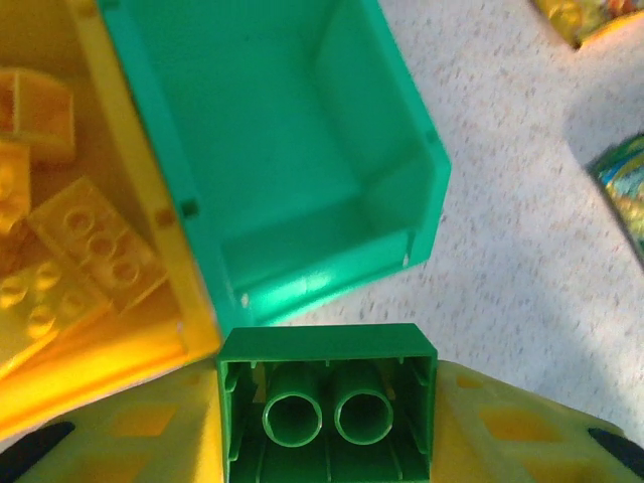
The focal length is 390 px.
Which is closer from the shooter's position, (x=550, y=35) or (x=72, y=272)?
(x=72, y=272)

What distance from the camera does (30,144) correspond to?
0.572 feet

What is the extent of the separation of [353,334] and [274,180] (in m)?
0.158

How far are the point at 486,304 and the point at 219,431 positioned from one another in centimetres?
22.2

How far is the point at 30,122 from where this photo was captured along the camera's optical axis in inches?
6.88

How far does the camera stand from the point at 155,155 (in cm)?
14.8

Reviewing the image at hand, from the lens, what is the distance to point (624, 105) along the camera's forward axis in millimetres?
326

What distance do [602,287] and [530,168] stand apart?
10.3 centimetres

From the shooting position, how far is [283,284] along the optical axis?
0.602 feet

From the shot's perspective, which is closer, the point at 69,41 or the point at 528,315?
the point at 69,41

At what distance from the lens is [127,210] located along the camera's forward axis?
20.5 centimetres

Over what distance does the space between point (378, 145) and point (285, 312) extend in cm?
10.2

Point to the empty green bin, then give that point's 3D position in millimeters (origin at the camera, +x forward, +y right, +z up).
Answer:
(281, 130), at (242, -25, 68)

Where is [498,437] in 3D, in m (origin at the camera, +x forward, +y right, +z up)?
(0.061, 0.028, -0.031)

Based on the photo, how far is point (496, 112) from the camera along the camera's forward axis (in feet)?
0.956

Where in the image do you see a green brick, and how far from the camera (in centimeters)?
(327, 403), 9.3 centimeters

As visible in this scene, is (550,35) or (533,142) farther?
(550,35)

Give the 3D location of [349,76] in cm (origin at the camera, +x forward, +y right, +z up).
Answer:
(21.5, 1.5, 9.0)

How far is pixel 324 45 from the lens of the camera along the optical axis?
227 millimetres
